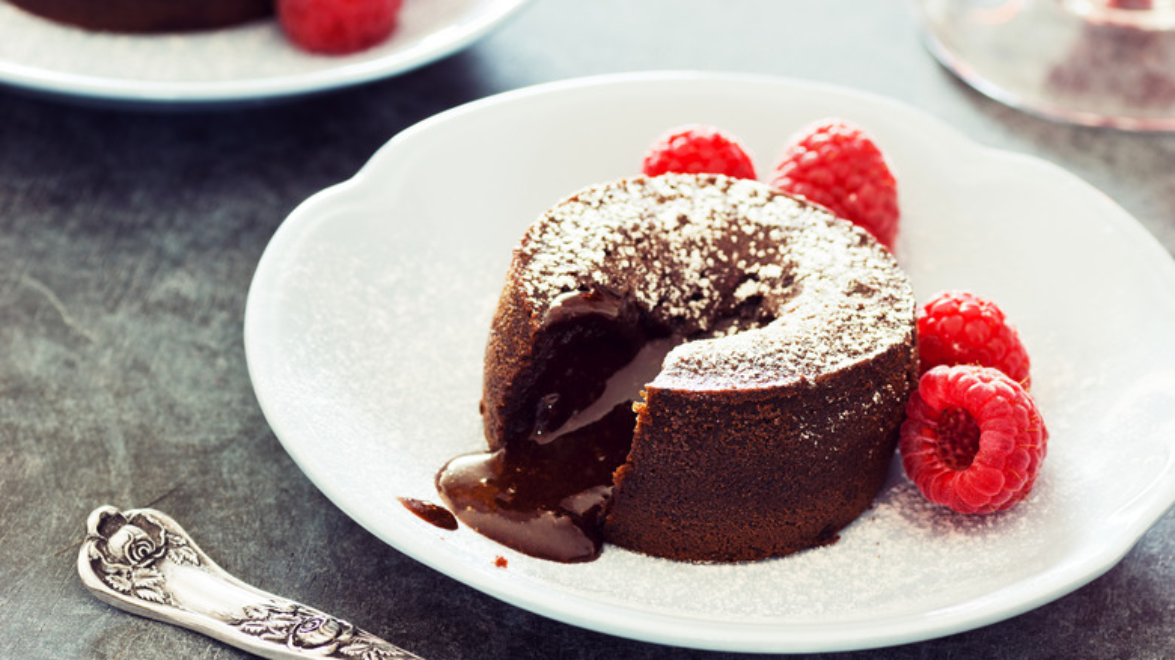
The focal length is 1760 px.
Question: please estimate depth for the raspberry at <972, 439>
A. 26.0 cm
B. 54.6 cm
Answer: A.

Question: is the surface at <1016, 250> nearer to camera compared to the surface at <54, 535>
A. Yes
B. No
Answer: B.

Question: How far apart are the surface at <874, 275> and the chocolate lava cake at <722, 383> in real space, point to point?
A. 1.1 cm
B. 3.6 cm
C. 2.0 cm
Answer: B.

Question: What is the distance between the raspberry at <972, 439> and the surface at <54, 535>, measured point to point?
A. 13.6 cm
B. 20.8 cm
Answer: A.

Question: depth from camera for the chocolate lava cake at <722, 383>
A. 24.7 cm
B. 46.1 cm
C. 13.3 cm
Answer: A.

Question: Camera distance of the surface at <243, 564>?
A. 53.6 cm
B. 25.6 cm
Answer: B.

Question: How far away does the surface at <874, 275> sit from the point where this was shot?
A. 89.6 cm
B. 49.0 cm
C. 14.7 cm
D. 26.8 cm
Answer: D.

